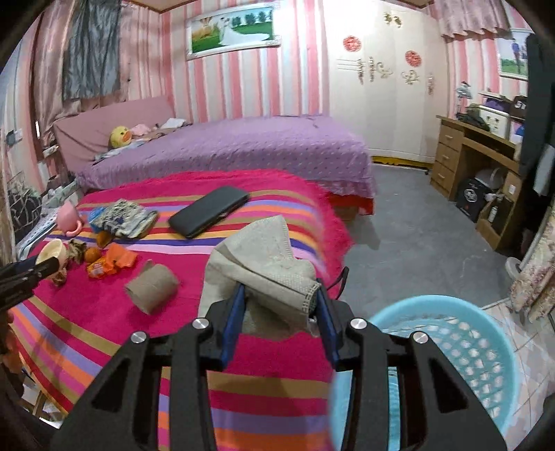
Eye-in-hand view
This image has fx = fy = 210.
(1) Tell me the distance between the camera and pixel column 249, row 179. Answer in cm.
Solution: ~46.6 cm
(2) The purple bed @ column 242, row 145 is how far from the camera, in cm?
Solution: ~100.5 cm
(3) Estimate the camera's range to pixel column 213, row 78. Answer in cm.
Solution: ~232.5 cm
(4) Looking at this photo, what's the depth of the beige cloth @ column 263, row 249, in cm?
Solution: ~12.4 cm
(5) What's the distance from my viewpoint to the orange wrapper @ column 113, row 261, in cm?
Solution: ~24.8 cm
(6) At what distance from the camera does the cardboard roll @ column 152, row 286 appear, in cm?
Solution: ~20.1 cm
(7) how far between the beige cloth @ column 263, row 249 and the purple bed @ column 242, row 145
Answer in cm.
Solution: ~99.1 cm
(8) Any idea how far the light blue basket @ column 433, row 299 is from the orange wrapper @ column 113, row 261, in cm?
Solution: ~44.2 cm
